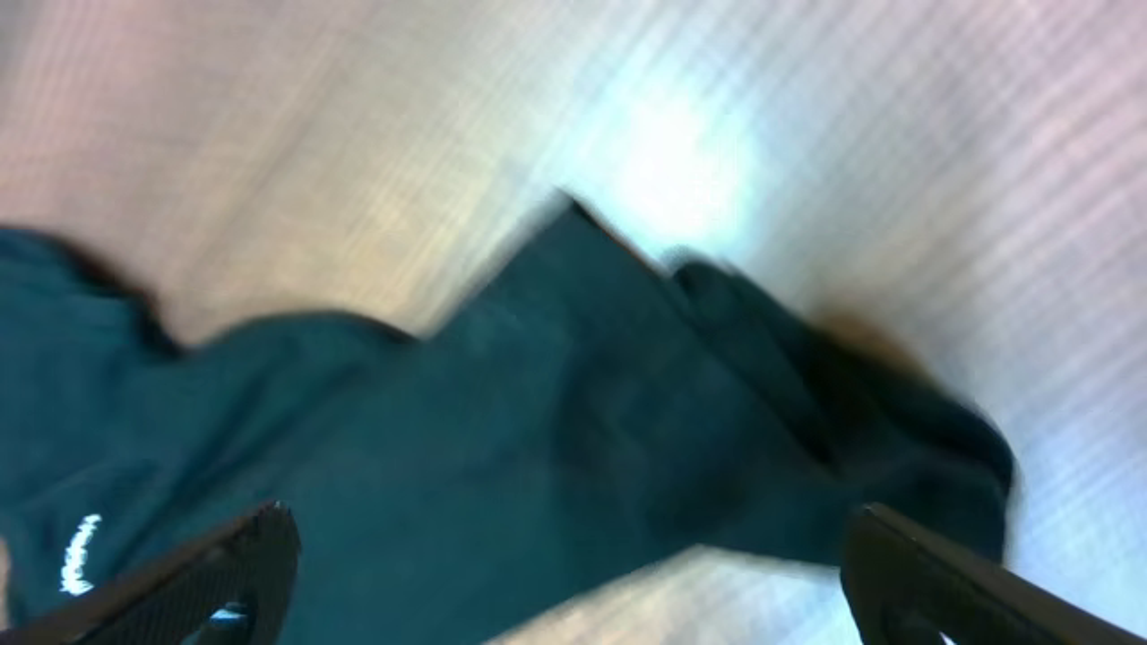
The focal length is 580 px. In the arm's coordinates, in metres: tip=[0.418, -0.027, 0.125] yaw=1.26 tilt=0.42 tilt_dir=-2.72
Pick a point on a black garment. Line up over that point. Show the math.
Black garment: pixel (622, 420)
Where the gripper would land: (668, 373)
Offset right in the picture: about -0.017 m
Offset up in the picture: about -0.020 m
Picture right, in the arm's axes = (cos(yaw), sin(yaw)) = (cos(1.26), sin(1.26)) = (0.306, 0.952)
Picture up, in the arm's axes = (-sin(yaw), cos(yaw)) = (-0.952, 0.306)
Move = offset right * picture right + offset up * picture up = -0.017 * (0.306, 0.952) + (-0.020) * (-0.952, 0.306) = (0.014, -0.022) m
New position = tip + move = (0.418, -0.027) + (0.014, -0.022) = (0.432, -0.049) m
Distance to move = sqrt(0.014^2 + (-0.022)^2) = 0.026 m
Already lined up (within 0.02 m)? 0.026 >= 0.02, so no
